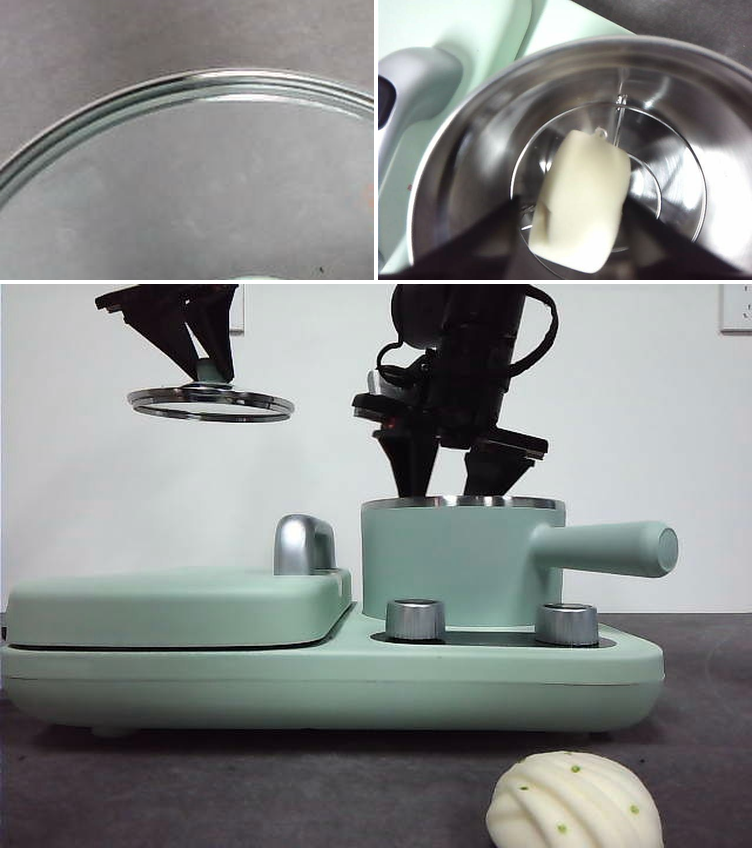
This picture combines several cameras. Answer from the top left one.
Prompt: What distance separates pixel (125, 67) from the camera? Measure in metres. Roughly is fine.
Response: Roughly 0.48 metres

Prompt: Identify whichever of pixel (319, 212) and pixel (192, 31) lies farther from the camera.
Response: Pixel (192, 31)

Prompt: I'd like to know which is nearer the camera: pixel (359, 45) or pixel (45, 153).
Response: Pixel (45, 153)

Prompt: Distance of pixel (126, 244) from the lens? Measure in metres. Roughly is fine.
Response: Roughly 0.41 metres

Prompt: How far from the camera would you say pixel (318, 72) is? Measure in metres. Roughly is fine.
Response: Roughly 0.46 metres

